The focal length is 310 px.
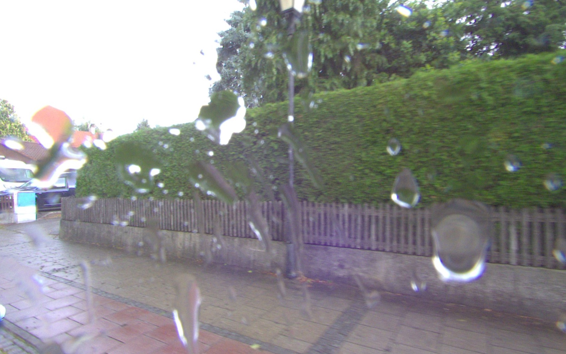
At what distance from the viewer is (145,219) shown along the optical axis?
6.43 metres

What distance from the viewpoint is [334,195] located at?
416 centimetres

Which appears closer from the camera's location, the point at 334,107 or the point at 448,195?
the point at 448,195

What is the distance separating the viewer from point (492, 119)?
127 inches

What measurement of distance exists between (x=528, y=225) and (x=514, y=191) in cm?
34

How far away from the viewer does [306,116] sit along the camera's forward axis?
14.5 feet

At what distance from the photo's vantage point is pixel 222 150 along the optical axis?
525 centimetres

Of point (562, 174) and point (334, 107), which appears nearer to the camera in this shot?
point (562, 174)

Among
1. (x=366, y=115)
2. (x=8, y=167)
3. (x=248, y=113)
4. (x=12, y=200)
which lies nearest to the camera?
(x=366, y=115)

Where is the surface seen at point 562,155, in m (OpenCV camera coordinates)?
(2.61, -0.19, 2.93)

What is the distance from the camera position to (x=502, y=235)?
127 inches

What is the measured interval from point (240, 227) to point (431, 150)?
3.01m

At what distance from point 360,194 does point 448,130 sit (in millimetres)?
1210

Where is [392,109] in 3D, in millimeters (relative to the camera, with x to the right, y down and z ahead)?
(1317, -785, 3783)

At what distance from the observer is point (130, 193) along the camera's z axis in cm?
674

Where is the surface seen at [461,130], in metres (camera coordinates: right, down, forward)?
(1.92, -0.48, 3.36)

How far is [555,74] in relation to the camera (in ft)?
9.96

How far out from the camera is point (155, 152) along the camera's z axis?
6.26 metres

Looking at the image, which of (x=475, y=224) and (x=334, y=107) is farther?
(x=334, y=107)

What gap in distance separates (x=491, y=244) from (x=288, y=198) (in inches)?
99.4

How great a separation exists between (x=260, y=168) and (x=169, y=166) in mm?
2216

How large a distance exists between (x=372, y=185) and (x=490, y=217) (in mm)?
1260

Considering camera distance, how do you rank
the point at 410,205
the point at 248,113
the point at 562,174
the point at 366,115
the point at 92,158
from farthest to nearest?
the point at 92,158, the point at 248,113, the point at 366,115, the point at 410,205, the point at 562,174
